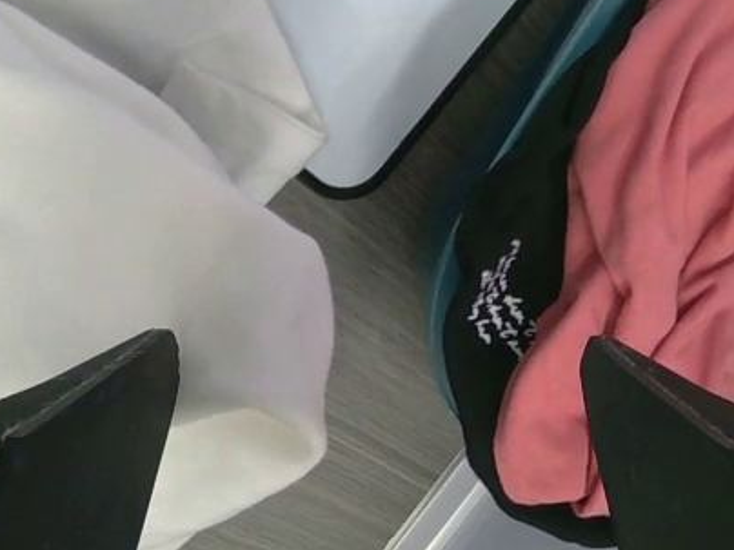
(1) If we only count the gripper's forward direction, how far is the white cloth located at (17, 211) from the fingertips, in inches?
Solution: 1.3 in
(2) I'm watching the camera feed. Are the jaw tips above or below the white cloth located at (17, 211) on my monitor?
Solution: below
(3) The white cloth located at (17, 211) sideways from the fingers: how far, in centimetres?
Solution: left by 8.5 cm
